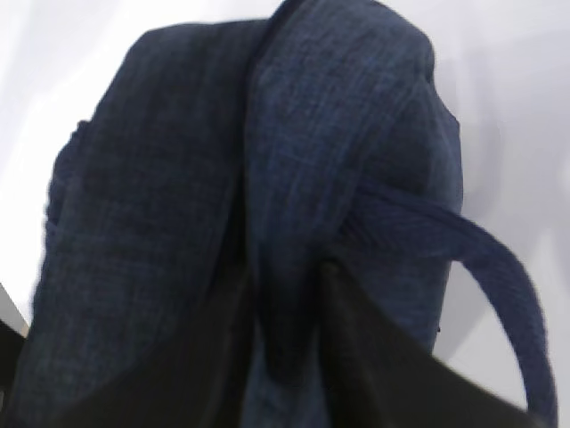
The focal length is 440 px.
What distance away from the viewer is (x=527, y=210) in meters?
0.254

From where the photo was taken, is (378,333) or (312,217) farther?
(312,217)

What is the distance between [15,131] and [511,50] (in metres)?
0.521

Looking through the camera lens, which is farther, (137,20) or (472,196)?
(137,20)

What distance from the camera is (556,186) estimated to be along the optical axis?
0.250m

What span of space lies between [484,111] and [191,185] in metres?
0.223

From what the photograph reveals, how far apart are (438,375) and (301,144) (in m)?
0.061

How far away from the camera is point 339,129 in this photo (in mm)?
111

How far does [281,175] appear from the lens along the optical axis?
0.108 m

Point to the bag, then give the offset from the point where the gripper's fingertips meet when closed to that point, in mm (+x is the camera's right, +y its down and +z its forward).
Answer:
(268, 160), offset (-3, -34, -13)

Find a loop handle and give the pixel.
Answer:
[499,268]

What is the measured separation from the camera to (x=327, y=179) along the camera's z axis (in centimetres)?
11.0

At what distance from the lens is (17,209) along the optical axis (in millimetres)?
502

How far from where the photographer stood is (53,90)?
488mm

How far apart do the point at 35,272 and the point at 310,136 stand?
46.7cm

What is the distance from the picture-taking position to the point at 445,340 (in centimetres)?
26.9

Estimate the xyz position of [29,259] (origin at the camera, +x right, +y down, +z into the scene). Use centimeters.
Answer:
(-28.0, 6.7, 48.1)

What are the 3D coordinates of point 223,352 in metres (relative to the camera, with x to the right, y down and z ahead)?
(-0.011, 0.027, 0.078)

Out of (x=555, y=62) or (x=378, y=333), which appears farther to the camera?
(x=555, y=62)
